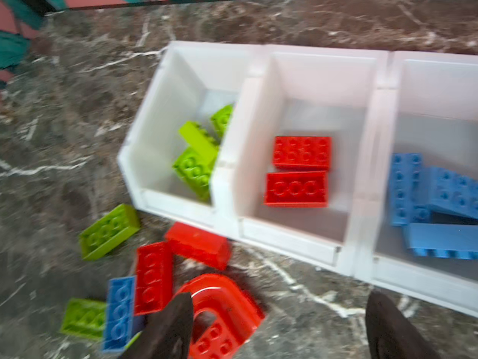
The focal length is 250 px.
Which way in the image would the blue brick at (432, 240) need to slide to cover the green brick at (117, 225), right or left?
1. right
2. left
2. left
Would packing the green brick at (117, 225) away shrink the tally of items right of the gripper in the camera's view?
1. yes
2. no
2. no
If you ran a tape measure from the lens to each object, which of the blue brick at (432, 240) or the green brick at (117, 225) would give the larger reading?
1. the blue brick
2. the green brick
2. the green brick
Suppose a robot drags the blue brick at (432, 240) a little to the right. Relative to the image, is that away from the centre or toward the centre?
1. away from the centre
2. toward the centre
1. away from the centre
